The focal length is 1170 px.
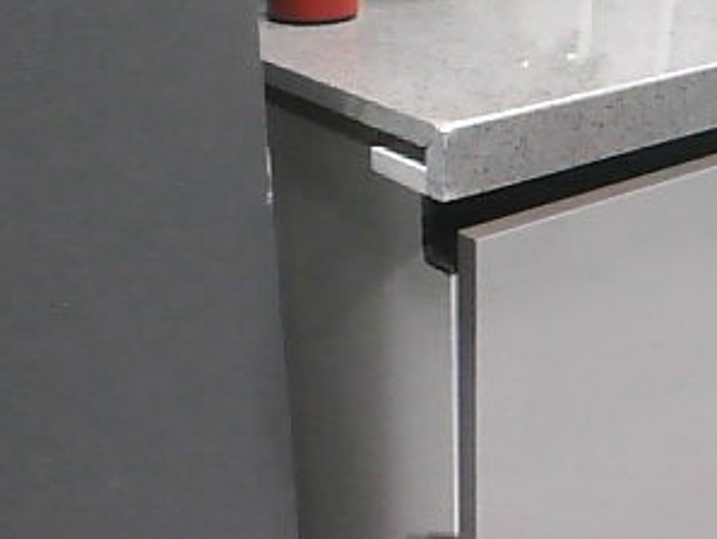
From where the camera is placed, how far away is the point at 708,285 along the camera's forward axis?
0.823 m

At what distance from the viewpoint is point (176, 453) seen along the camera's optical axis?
0.598 meters

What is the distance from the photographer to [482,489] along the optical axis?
759mm

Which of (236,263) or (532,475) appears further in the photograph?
(532,475)

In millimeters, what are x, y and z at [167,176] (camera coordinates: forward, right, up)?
(546, -88, 42)

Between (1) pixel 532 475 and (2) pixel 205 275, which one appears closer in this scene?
(2) pixel 205 275

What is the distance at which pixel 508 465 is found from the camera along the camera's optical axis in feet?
2.517

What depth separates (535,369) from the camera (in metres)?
0.749

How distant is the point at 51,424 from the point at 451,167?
0.253 meters

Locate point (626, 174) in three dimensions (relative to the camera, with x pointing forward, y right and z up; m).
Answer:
(0.770, 0.177, 0.063)

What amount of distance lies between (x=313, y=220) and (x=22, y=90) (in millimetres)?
338

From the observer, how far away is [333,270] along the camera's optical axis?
2.646 feet

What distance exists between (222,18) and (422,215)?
0.203 m

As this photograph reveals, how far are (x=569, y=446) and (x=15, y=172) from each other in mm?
440

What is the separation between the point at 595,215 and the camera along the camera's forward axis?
0.731 metres

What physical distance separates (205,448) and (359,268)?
210 millimetres

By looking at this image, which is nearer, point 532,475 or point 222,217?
point 222,217

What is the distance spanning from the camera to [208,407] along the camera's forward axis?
597mm

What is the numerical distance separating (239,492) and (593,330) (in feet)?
0.883

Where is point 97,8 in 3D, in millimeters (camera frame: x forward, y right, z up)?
(499, -108, 108)

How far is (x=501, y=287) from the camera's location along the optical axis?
0.711m
